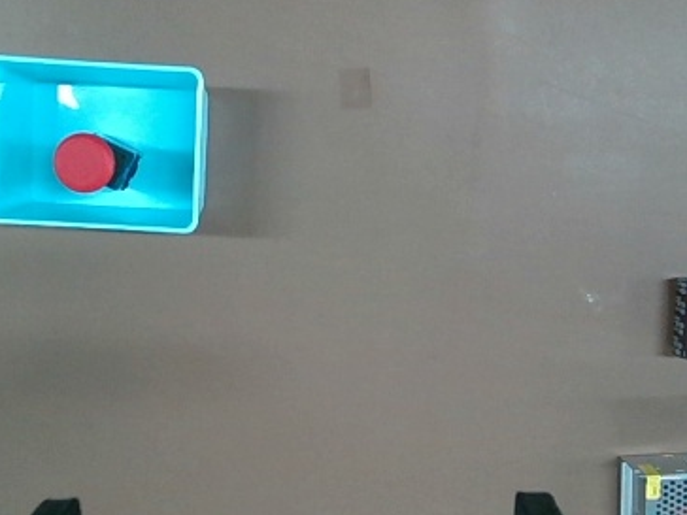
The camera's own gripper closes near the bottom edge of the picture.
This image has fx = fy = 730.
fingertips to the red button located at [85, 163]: 35.7 cm
